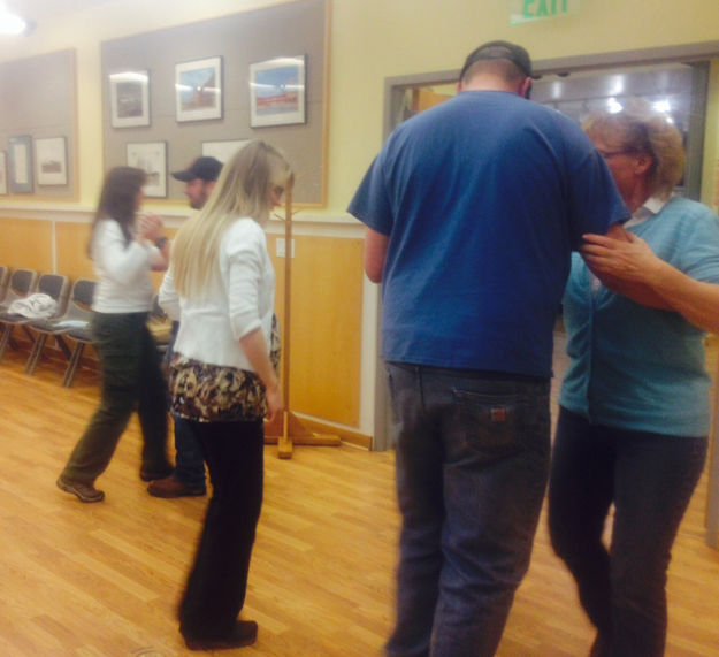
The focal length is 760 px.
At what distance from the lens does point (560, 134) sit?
4.47 ft

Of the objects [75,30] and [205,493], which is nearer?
[205,493]

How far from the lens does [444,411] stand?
1.41 metres

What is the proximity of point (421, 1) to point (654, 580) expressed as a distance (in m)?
3.20

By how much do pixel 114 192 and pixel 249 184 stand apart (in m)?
1.33

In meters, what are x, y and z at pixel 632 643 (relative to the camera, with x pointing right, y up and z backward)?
(0.57, -0.66, -1.61)

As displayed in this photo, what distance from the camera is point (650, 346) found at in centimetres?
155

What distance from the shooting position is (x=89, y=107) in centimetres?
588

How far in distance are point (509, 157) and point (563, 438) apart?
2.43ft

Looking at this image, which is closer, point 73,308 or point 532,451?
point 532,451

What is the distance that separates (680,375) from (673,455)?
0.53ft

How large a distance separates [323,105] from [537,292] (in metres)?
3.23

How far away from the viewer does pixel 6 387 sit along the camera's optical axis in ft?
18.3

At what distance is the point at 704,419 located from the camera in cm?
156

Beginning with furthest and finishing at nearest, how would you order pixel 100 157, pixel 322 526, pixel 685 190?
pixel 100 157, pixel 685 190, pixel 322 526

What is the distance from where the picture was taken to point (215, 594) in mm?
2172

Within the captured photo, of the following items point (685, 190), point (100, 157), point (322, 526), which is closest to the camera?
point (322, 526)

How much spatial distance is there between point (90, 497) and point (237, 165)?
194cm

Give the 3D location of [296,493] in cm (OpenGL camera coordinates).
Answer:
(-30, -77, -359)

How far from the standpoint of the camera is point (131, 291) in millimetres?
3178

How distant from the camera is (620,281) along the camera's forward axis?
143cm

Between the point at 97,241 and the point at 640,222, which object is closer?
the point at 640,222

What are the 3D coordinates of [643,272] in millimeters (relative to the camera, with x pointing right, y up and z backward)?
(520, 103, -1398)
